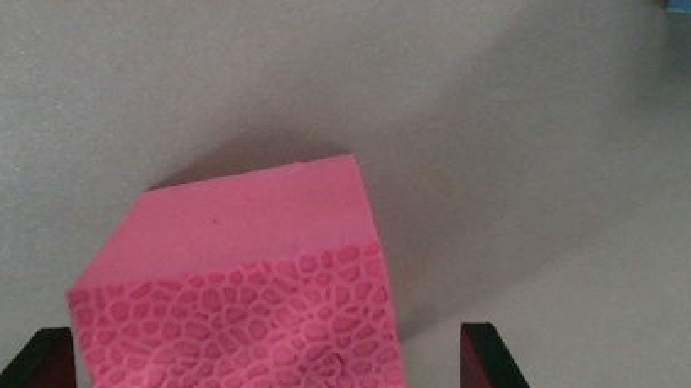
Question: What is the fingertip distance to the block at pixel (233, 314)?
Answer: 4.8 centimetres.

